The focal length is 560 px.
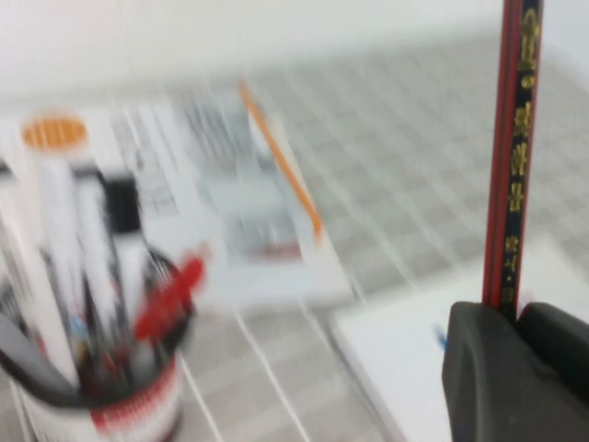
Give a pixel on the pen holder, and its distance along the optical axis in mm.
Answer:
[101, 387], 251 mm

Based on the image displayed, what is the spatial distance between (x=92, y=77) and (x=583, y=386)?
522 mm

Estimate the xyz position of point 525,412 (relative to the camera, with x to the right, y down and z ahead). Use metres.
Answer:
(0.030, 0.023, 0.071)

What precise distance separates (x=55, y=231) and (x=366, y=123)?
16.02 inches

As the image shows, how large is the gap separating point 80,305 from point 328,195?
28.7cm

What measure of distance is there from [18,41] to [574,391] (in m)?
0.505

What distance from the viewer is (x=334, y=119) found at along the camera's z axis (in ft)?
1.942

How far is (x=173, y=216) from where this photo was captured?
1.464ft

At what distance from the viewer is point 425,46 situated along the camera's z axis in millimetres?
735

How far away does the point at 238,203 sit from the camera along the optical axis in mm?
471

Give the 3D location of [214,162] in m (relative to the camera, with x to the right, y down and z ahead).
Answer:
(-0.066, -0.060, 0.503)

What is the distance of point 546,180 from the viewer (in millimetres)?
569

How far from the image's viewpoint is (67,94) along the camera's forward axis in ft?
1.718

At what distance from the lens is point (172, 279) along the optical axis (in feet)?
0.933

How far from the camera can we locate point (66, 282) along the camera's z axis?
0.255 meters

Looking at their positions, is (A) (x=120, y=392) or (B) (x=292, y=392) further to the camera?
(B) (x=292, y=392)

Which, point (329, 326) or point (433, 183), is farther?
point (433, 183)

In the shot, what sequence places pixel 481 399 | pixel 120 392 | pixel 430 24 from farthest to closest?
pixel 430 24
pixel 120 392
pixel 481 399
